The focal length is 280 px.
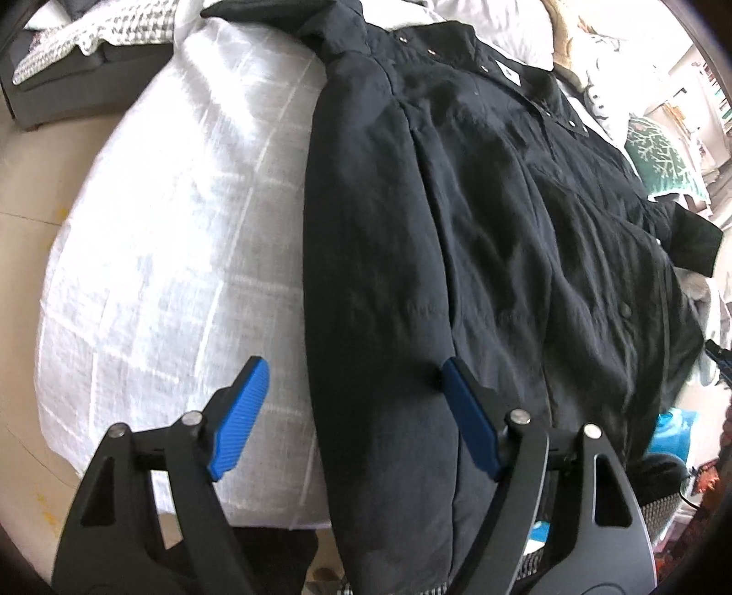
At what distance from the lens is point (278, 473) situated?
13.5 cm

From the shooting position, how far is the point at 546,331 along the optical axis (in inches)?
6.61

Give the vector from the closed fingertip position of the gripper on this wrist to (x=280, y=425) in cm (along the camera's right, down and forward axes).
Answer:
(-4.3, 4.1, 1.2)

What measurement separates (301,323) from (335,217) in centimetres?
6.3

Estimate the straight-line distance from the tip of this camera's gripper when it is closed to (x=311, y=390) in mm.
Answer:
31

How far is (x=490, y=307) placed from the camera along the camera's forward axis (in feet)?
0.55

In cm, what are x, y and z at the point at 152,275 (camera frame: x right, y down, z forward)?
(-13.1, -1.1, 14.6)

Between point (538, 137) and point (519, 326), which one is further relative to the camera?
point (538, 137)

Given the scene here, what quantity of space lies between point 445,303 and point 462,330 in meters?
0.03

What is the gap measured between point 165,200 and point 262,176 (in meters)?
0.07

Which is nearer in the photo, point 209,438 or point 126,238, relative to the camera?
point 209,438

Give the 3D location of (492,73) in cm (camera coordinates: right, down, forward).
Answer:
(20.4, -32.8, 28.7)

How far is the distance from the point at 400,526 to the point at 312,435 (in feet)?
0.24

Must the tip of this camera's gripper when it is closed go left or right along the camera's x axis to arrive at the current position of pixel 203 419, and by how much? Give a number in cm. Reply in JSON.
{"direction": "left", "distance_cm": 4.6}

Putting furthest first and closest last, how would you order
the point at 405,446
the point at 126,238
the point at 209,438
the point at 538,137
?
the point at 538,137
the point at 126,238
the point at 405,446
the point at 209,438

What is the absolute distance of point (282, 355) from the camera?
0.502ft

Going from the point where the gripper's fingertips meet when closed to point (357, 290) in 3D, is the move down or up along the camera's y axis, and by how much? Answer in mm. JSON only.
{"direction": "up", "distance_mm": 36}

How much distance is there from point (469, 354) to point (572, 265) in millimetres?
127

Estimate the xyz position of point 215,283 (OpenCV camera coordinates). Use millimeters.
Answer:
(-84, -5, 154)

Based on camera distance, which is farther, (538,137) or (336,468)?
(538,137)

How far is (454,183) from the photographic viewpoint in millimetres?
180

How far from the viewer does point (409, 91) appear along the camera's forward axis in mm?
209

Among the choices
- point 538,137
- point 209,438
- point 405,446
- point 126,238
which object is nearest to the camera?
point 209,438

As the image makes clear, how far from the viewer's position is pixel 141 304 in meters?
0.14

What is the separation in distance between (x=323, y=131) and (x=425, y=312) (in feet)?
0.44

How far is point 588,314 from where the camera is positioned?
0.550ft

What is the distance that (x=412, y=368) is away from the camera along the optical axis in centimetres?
12.5
